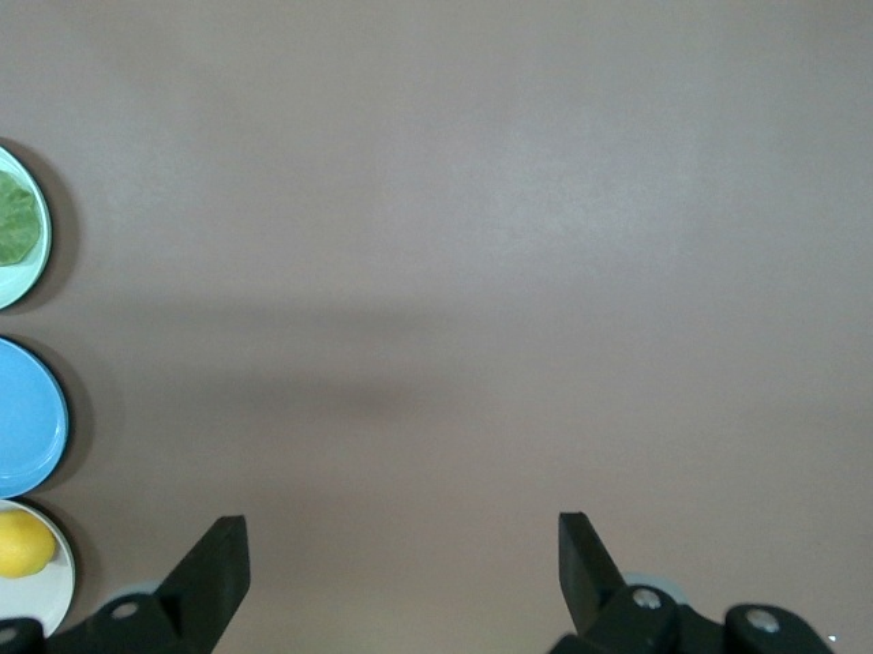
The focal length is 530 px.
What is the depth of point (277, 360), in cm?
59.4
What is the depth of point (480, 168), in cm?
55.4
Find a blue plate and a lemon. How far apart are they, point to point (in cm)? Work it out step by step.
Blue plate: pixel (34, 423), depth ≈ 61.1 cm
Lemon: pixel (25, 538), depth ≈ 59.0 cm
Offset in the image plane ≈ 12.7 cm
Depth offset = 61.1 - 59.0 = 2.1 cm
Distance = √(offset in the image plane² + depth offset²) = √(12.7² + 2.1²) = 12.9 cm
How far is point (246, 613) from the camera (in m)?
0.640
